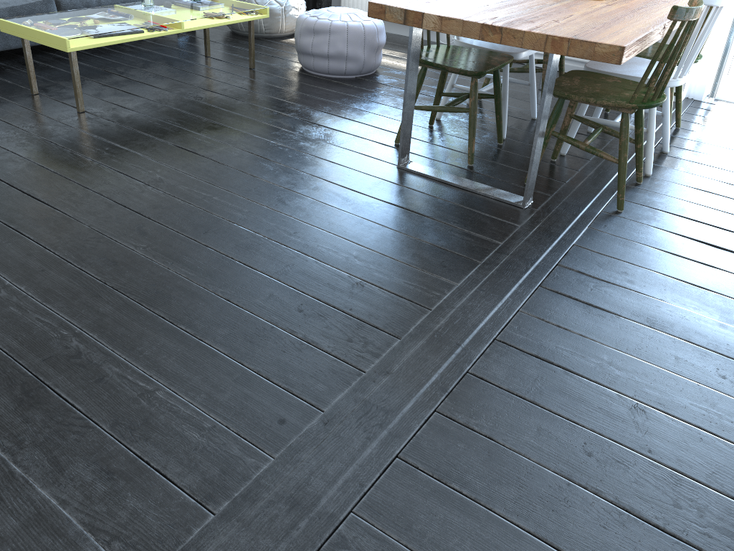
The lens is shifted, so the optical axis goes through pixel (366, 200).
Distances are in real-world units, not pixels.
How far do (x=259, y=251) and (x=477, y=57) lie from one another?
146 centimetres

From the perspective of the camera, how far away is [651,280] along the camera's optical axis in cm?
213

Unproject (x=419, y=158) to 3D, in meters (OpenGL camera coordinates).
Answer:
(0.25, 0.19, -2.97)

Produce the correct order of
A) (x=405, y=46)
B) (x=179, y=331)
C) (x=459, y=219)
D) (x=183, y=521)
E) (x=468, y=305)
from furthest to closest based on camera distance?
(x=405, y=46) > (x=459, y=219) > (x=468, y=305) > (x=179, y=331) > (x=183, y=521)

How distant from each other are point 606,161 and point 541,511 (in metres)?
2.10

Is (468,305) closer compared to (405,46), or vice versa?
(468,305)

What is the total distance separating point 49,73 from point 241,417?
10.3 feet

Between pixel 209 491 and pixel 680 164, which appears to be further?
pixel 680 164

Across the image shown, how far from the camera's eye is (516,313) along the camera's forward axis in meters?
1.93

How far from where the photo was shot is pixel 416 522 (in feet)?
4.15

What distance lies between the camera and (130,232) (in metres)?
2.21

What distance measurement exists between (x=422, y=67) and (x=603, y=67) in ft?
2.76

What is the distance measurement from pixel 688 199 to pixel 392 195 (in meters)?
1.30

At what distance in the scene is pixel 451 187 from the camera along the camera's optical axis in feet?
8.87

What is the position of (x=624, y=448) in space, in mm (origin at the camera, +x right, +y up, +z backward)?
(598, -577, -1466)

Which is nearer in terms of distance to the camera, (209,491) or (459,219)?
(209,491)

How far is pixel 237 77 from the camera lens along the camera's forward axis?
3982 millimetres

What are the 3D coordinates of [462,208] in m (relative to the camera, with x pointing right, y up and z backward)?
(0.38, -0.03, -2.53)

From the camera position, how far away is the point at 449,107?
2.92 m

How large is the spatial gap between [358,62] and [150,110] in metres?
1.37

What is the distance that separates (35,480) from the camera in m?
1.30

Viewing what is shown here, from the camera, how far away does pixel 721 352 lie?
5.91 ft

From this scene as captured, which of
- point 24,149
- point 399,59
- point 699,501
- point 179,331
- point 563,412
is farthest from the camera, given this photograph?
point 399,59
